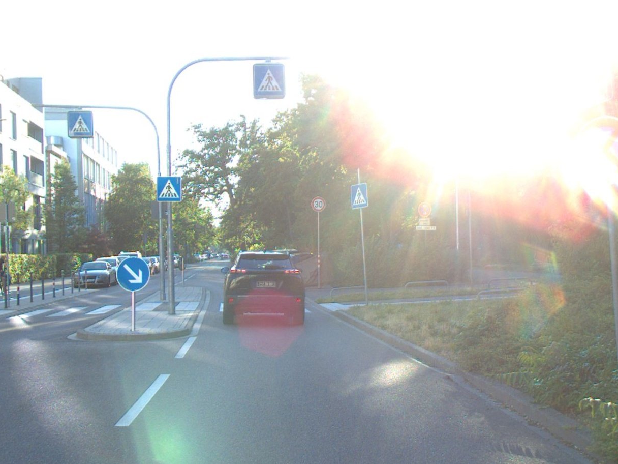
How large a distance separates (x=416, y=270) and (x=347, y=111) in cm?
747

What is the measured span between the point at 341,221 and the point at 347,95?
24.1 ft

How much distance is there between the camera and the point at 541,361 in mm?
7516

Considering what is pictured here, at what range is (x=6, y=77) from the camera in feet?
235

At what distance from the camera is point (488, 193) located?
196 feet

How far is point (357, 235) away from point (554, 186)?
1311 centimetres

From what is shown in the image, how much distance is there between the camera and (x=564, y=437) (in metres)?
6.62

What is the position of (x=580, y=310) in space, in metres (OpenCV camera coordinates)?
(3.55, 0.98, 10.64)

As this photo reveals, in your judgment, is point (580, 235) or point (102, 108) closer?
point (580, 235)

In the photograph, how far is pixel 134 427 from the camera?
688cm

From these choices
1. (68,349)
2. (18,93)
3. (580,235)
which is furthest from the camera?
(18,93)

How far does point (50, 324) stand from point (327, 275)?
59.5 ft

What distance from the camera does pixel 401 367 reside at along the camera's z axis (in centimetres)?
1044

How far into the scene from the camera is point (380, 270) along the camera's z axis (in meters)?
34.1

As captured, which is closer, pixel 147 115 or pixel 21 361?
pixel 21 361

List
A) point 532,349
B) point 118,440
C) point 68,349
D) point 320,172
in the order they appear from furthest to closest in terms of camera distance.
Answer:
point 320,172
point 68,349
point 532,349
point 118,440

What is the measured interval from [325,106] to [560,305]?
2594 centimetres

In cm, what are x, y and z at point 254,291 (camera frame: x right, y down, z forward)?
(-111, 116, 1692)

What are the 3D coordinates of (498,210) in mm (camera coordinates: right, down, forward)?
(14080, -1525, 60549)

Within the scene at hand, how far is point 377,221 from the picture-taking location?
42994 millimetres

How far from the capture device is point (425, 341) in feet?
41.4

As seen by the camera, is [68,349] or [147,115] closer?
[68,349]

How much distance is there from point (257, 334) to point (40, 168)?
6658 centimetres
